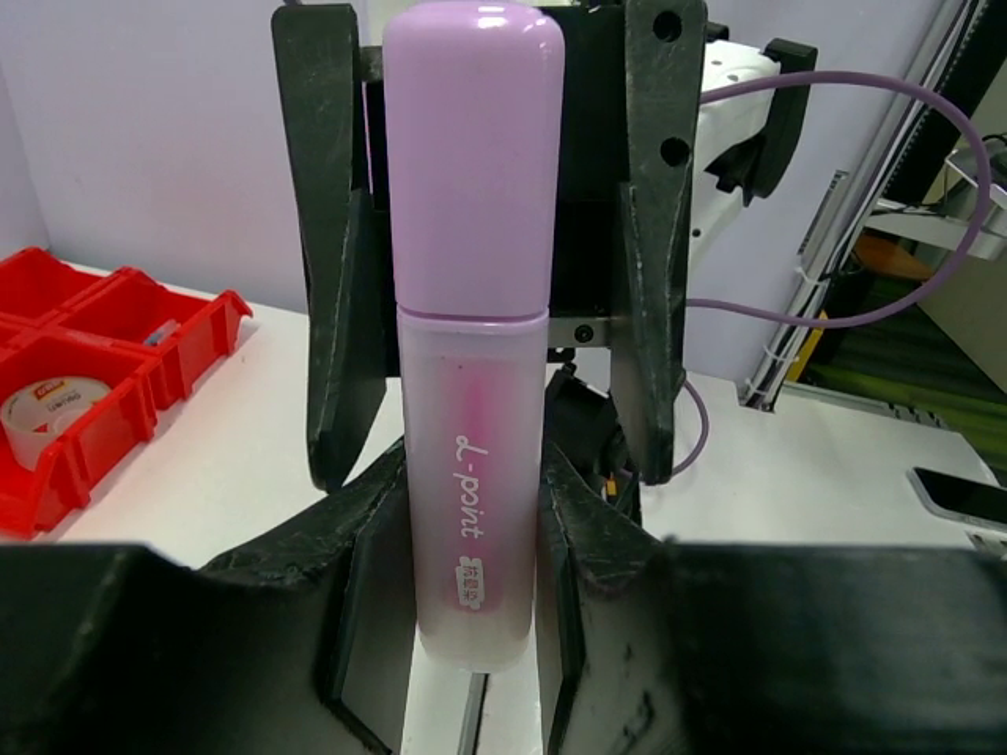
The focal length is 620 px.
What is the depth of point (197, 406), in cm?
63.9
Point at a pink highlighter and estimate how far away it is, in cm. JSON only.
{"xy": [474, 69], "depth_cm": 7.3}
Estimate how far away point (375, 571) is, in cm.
9.1
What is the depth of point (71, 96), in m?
0.740
